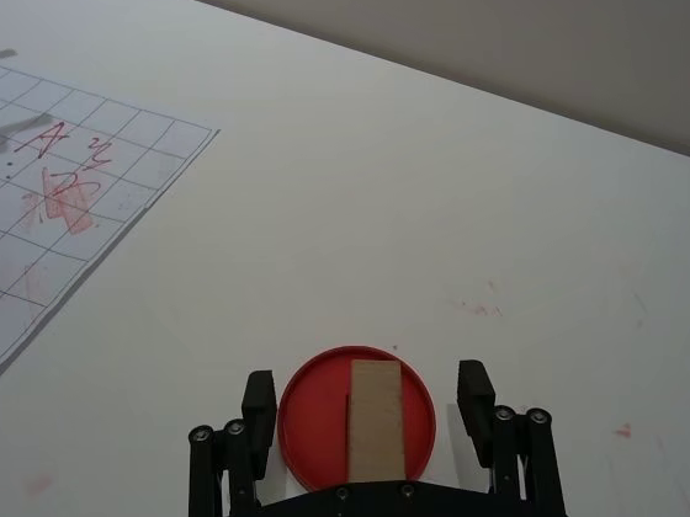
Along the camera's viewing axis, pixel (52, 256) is 0.248 m out.
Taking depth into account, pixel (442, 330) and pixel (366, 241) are 0.062 m apart.
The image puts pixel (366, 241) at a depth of 0.260 m.
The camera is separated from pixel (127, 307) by 0.229 m.
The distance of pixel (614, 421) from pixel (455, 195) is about 0.142 m.
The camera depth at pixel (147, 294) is 0.234 m.
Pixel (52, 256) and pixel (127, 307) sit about 0.056 m from each other.
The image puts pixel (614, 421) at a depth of 0.212 m.
